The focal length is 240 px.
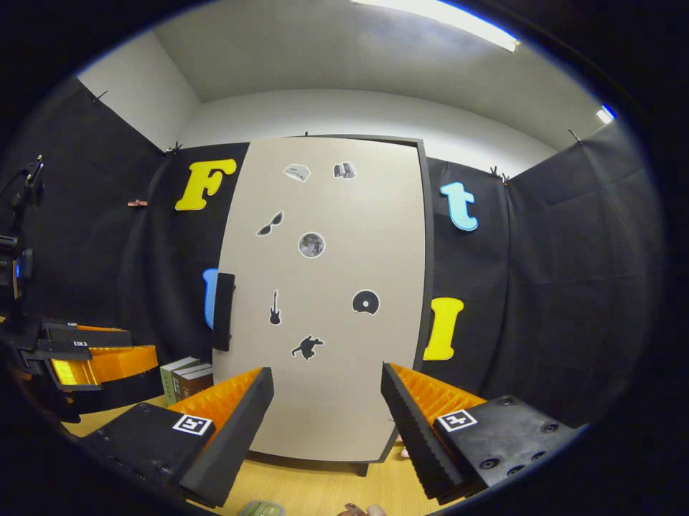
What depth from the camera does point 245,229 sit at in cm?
37.6

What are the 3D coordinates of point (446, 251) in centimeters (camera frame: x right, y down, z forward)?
(42.7, -3.1, 89.0)

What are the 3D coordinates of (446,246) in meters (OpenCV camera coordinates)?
(0.430, -0.058, 0.894)

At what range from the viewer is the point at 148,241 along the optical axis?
806 millimetres

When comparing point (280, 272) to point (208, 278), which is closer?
point (280, 272)

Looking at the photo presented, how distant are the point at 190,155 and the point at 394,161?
1.158 metres

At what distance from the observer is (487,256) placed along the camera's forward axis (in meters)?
0.899

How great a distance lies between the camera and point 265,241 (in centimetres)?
36.8

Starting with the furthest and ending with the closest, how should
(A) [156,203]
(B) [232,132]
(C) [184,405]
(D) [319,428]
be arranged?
1. (B) [232,132]
2. (A) [156,203]
3. (D) [319,428]
4. (C) [184,405]

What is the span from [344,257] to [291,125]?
1.126m

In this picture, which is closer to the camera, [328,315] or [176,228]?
[328,315]

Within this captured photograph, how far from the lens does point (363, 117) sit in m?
1.079

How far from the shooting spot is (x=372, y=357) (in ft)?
1.070

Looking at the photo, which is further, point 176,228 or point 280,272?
point 176,228

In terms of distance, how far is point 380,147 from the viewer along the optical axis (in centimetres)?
40.9

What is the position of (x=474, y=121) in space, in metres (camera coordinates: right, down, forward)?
(0.925, -1.065, 1.126)

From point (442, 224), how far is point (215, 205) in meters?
0.989

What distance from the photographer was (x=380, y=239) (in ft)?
1.188

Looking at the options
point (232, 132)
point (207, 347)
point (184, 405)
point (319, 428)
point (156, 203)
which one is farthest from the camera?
point (232, 132)

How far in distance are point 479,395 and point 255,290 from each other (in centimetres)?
114.7

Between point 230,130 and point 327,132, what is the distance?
0.591 meters

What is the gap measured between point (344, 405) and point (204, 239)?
88.1 cm

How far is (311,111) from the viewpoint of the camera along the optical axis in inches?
42.59
